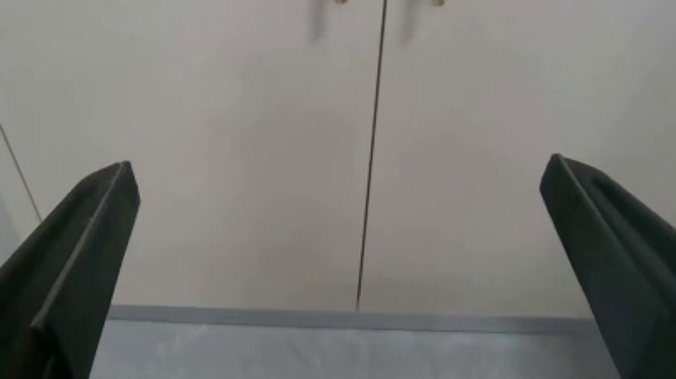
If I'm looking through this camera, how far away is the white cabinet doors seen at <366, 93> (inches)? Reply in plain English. That's 21.5 in.
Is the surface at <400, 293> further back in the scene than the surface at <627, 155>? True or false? true
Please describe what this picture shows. The picture shows two dark gripper fingers in front of pale, closed cabinet doors, with a grey surface along the bottom of the view.
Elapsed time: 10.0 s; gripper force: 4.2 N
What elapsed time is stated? The stated elapsed time is 10.0 s.
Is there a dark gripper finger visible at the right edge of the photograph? Yes, there is.
